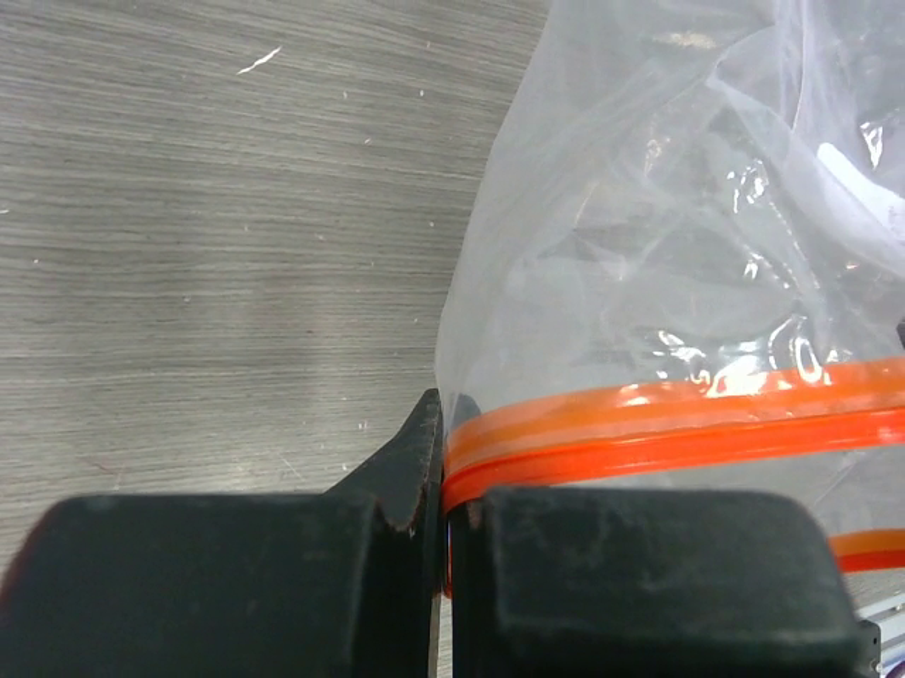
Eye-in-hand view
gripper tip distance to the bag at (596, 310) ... 0.181 metres.
